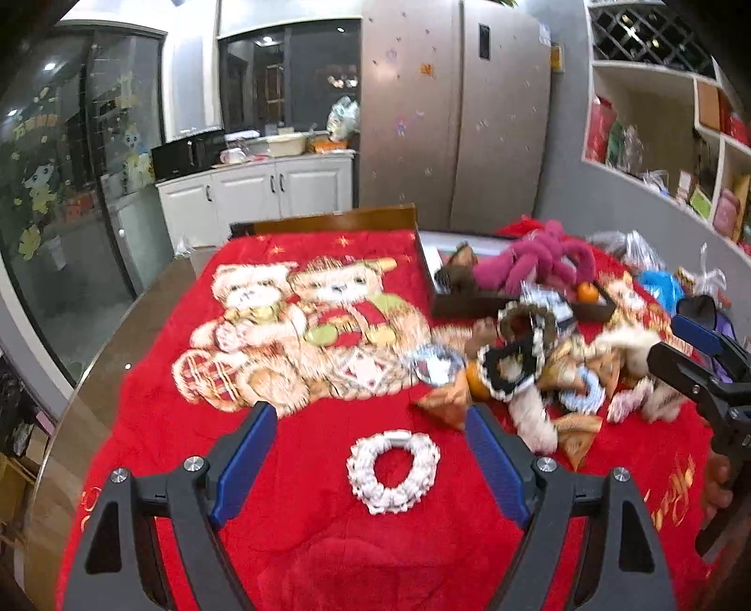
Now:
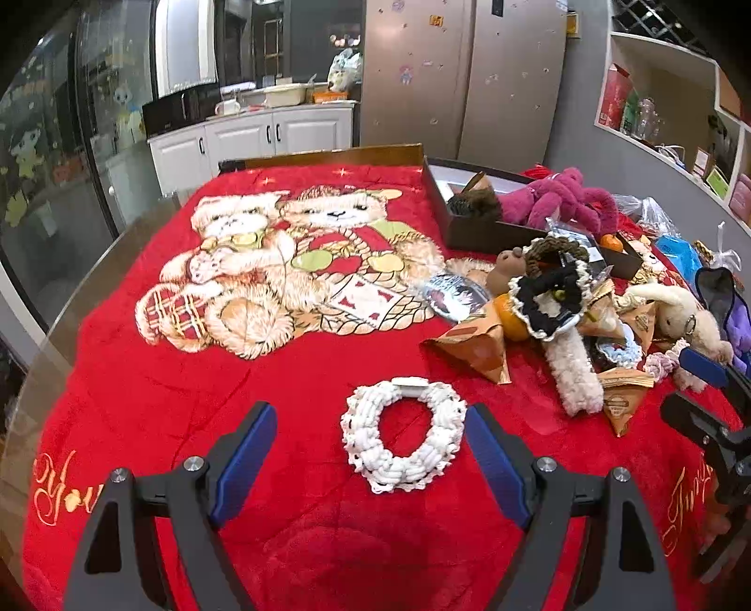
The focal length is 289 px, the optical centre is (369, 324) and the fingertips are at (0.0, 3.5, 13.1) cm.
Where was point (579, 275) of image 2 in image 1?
[535, 345]
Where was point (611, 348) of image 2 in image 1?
[572, 395]
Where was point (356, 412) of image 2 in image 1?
[358, 457]
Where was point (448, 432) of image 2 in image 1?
[424, 470]
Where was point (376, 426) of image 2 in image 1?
[372, 467]
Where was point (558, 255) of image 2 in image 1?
[529, 317]
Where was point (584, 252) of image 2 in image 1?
[551, 313]
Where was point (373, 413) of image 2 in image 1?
[370, 458]
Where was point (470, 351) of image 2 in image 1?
[443, 411]
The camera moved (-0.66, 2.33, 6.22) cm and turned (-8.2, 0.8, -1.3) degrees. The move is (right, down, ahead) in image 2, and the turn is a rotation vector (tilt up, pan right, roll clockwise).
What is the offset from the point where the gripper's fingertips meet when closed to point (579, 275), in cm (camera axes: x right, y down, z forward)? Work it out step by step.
In image 1: (535, 345)
Lens distortion: too large to triangulate
Depth by eye ≈ 16.0 cm
Right of the camera ≈ 14.7 cm
Down from the camera ≈ -3.4 cm
Offset = (right, down, depth) - fingertips = (14.7, -3.4, 16.0) - (0.0, 3.5, 13.1) = (14.7, -6.9, 2.9) cm
Between the fingers? no
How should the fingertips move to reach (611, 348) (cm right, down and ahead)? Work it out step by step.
In image 1: (572, 395)
Lens distortion: too large to triangulate
Depth by eye ≈ 18.0 cm
Right of the camera ≈ 20.6 cm
Down from the camera ≈ 2.0 cm
Offset = (right, down, depth) - fingertips = (20.6, 2.0, 18.0) - (0.0, 3.5, 13.1) = (20.6, -1.5, 4.9) cm
Between the fingers? no
